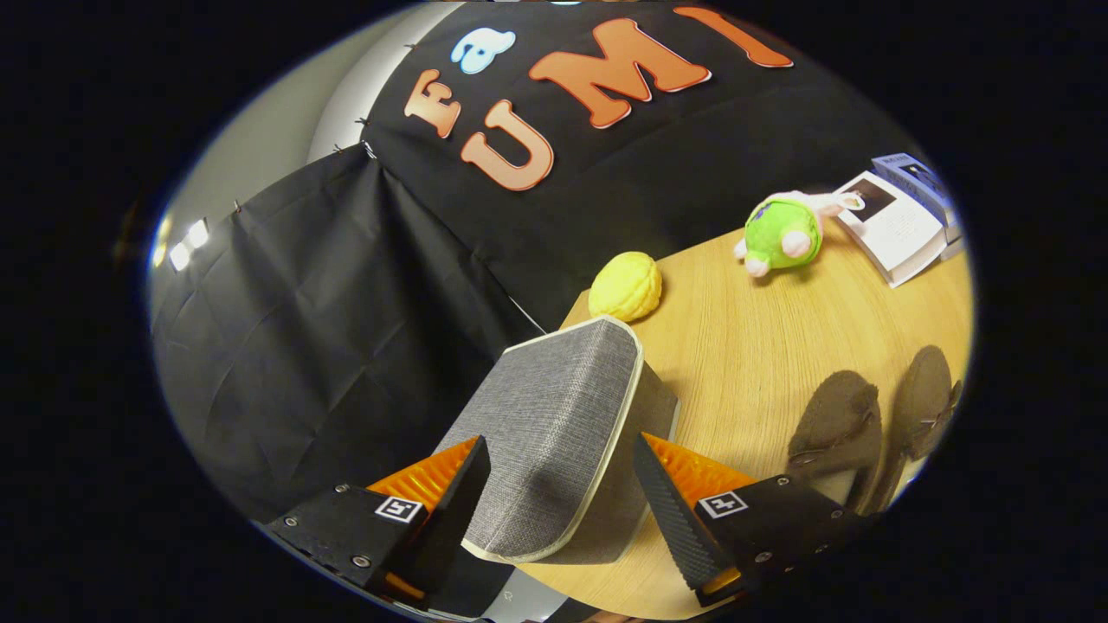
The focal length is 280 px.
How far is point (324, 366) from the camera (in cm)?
66.6
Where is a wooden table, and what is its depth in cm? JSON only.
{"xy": [744, 345], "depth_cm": 31.3}
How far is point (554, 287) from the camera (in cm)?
102.8
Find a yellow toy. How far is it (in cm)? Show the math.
Location: (625, 285)
Opposite edges: (593, 280), (662, 292)
Size in pixels = √((662 - 593)² + (292 - 280)²) = 70 px
Physical size ≈ 13.6 cm
Distance = focal length · physical size / size in pixels = 280 · 13.6 / 70 = 54.4 cm
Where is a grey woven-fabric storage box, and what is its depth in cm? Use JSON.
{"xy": [554, 424], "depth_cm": 18.3}
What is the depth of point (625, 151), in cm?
55.7
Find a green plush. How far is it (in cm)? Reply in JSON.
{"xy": [782, 234], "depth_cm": 26.3}
